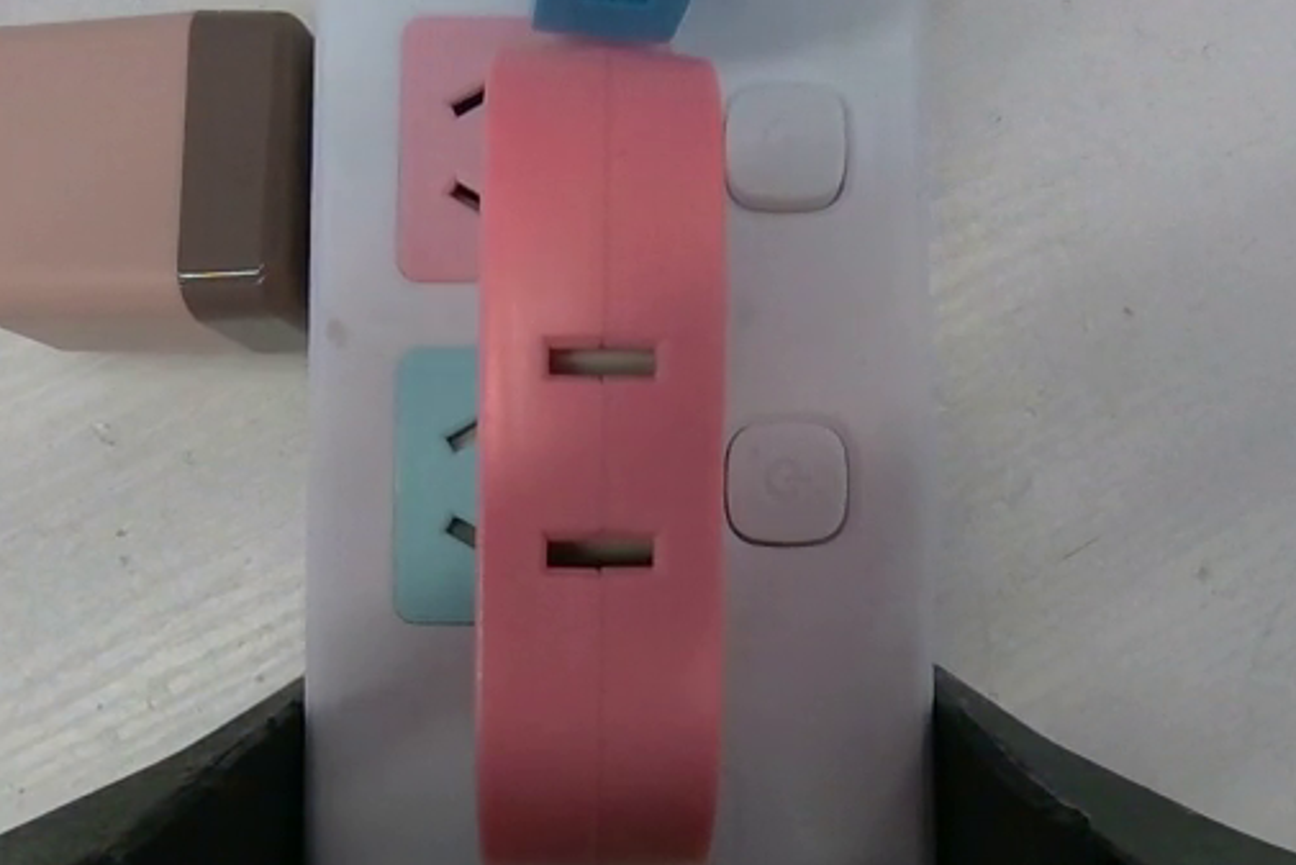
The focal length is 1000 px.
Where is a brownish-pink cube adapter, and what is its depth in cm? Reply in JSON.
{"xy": [137, 150], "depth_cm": 11.9}
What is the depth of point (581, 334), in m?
0.092
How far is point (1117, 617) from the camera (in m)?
0.146
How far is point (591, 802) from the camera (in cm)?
9.0
